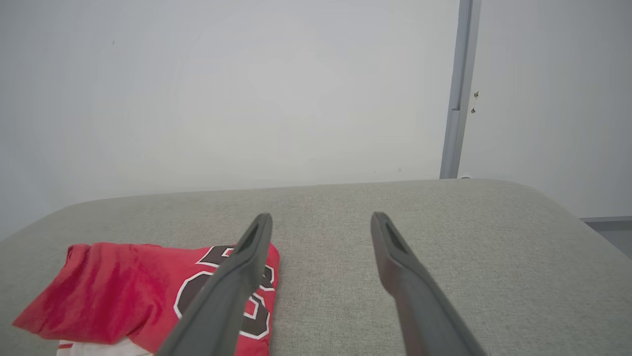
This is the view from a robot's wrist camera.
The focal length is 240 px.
What's the depth of the garment near (123, 291) in this frame, in meters? By my estimate, the garment near (123, 291) is 0.213 m from the camera.
How much farther from the viewer is the spot at (231, 61) than the spot at (435, 219), in meters? The distance from the camera to the spot at (231, 61) exceeds that to the spot at (435, 219) by 0.228 m.
distance the garment near (123, 291) and the spot at (175, 302)
(Unit: meters) The real-world distance between the garment near (123, 291) and the spot at (175, 302) is approximately 0.061 m.
Could you check which is nearer to the camera, the spot at (254, 55) or the spot at (385, 303)? Weighing the spot at (254, 55) against the spot at (385, 303) for camera distance, the nearer is the spot at (385, 303).
distance from camera to the spot at (175, 302), in meters? The spot at (175, 302) lies at roughly 0.195 m from the camera.
Can you tell if the spot at (301, 200) is closer to the camera than the spot at (345, 126)? Yep
